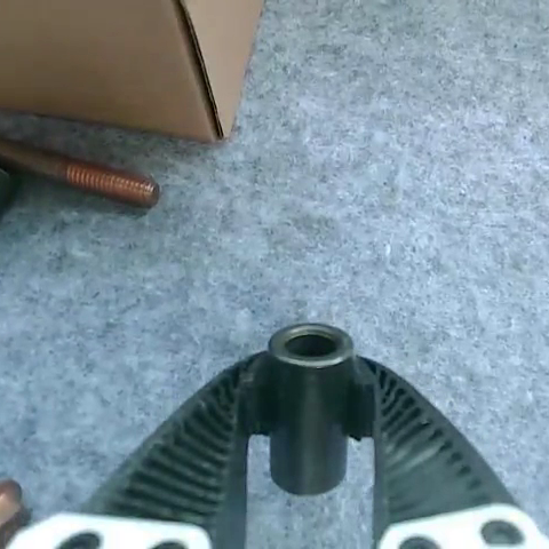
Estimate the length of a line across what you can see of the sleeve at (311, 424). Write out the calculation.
Actual size ~ 3.7 cm
Edge pixels: (311, 324), (311, 494)
Apparent size = 494 - 324 = 170 px
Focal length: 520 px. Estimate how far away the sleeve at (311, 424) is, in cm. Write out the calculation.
Distance = focal length * actual size / apparent size = 520 * 3.7 / 170 = 11.3 cm
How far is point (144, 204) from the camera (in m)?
0.159
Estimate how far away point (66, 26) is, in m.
0.129
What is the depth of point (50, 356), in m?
0.145
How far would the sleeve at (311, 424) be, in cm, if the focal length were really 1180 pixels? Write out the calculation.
Distance = focal length * actual size / apparent size = 1180 * 3.7 / 170 = 25.7 cm
